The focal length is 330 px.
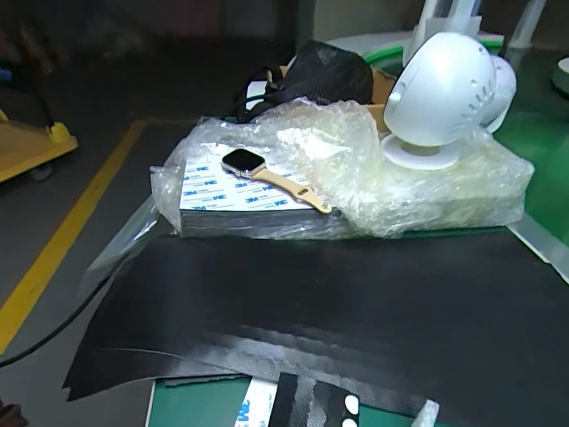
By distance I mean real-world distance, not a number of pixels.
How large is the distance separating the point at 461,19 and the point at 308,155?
1.001 feet

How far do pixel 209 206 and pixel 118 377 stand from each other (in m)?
0.147

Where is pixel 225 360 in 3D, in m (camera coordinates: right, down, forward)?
(-0.039, 0.095, 0.213)

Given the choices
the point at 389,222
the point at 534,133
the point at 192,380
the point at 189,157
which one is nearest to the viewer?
the point at 192,380

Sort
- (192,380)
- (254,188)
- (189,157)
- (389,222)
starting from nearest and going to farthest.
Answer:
(192,380) → (389,222) → (254,188) → (189,157)

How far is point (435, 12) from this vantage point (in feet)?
1.602

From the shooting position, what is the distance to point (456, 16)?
0.435m

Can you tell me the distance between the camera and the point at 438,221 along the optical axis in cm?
33.2

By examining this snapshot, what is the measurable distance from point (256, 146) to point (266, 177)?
6.2 centimetres

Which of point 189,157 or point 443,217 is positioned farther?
point 189,157

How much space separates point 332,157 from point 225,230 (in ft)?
0.427

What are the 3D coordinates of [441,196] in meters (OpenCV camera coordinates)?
(0.150, -0.017, 0.314)

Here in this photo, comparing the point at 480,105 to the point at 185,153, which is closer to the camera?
the point at 480,105

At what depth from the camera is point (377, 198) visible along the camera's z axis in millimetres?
305

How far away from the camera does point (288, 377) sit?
0.201 meters

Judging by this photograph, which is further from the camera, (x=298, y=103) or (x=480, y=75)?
(x=298, y=103)

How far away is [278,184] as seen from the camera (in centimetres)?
32.7

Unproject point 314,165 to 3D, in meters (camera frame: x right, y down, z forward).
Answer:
(0.031, -0.048, 0.329)

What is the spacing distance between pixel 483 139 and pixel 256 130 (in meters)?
0.259

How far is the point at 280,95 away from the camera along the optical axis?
0.381 metres

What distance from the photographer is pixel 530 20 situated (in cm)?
150.2

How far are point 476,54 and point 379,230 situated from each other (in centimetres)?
18.5

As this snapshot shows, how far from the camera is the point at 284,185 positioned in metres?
0.323
